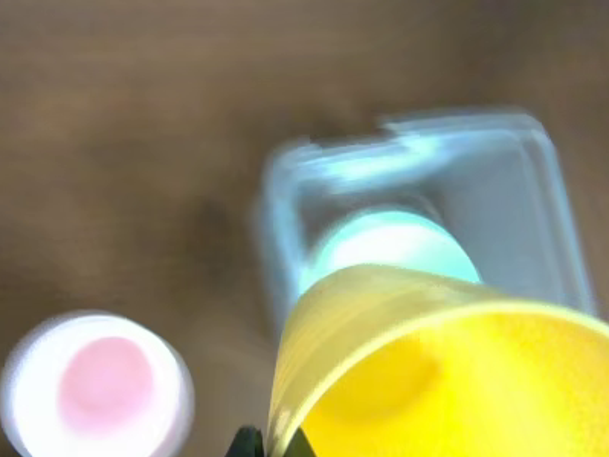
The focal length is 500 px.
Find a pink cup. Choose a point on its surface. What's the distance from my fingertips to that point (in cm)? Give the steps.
Where the fingertips would meet: at (270, 452), depth ≈ 9.5 cm
Pink cup: at (95, 388), depth ≈ 30.9 cm
Forward = object depth − fingertip depth = 30.9 − 9.5 = 21.4 cm
Right of the fingertips ≈ -11.2 cm
Down from the fingertips ≈ 3.6 cm
Total distance = √(forward² + right² + down²) = √(21.4² + (-11.2)² + 3.6²) = 24.4 cm
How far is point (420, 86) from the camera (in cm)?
39.4
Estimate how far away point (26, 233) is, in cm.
30.7
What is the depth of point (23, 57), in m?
0.31
